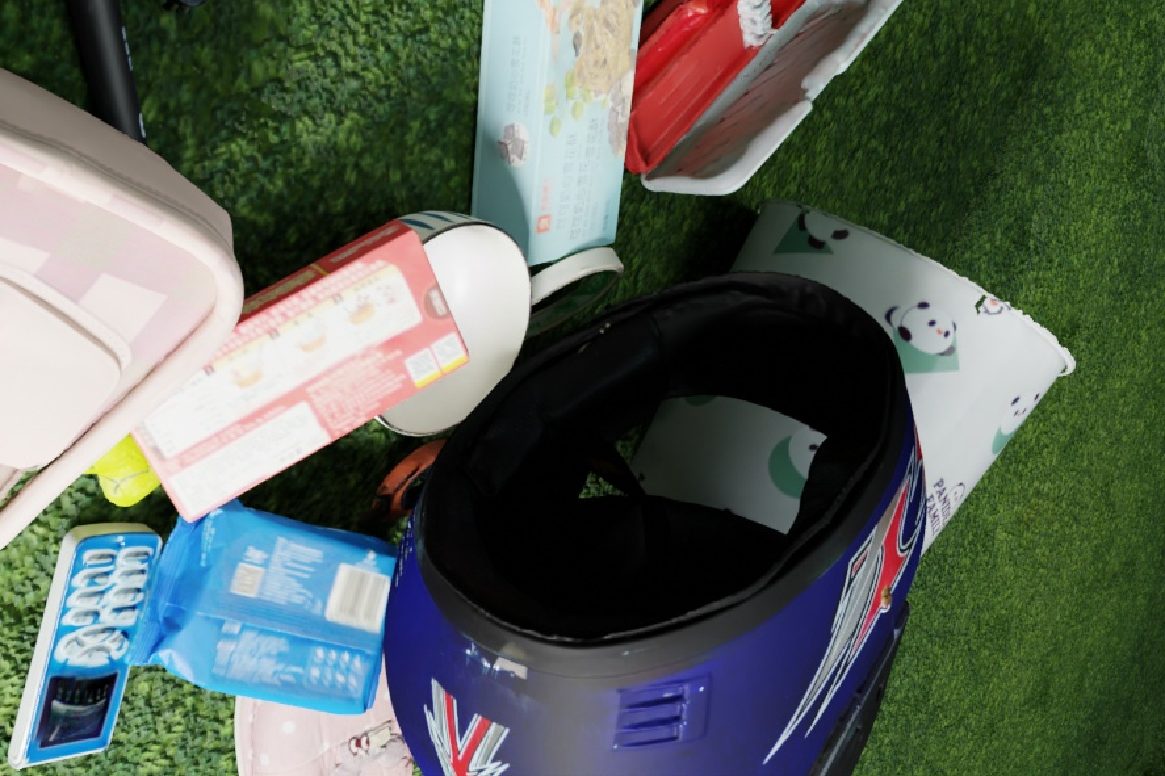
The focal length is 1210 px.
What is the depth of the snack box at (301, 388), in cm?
54.6
